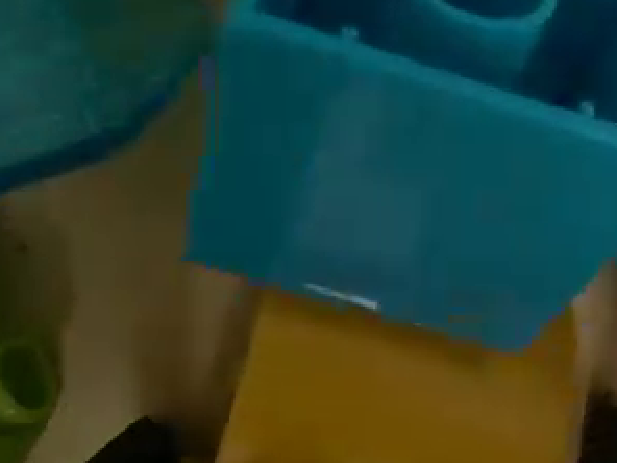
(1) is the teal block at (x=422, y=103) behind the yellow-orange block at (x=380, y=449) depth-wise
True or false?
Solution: False
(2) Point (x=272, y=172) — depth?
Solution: 6.1cm from the camera.
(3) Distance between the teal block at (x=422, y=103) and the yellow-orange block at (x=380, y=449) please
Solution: About 4.3cm apart.
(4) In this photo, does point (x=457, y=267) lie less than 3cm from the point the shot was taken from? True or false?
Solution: False
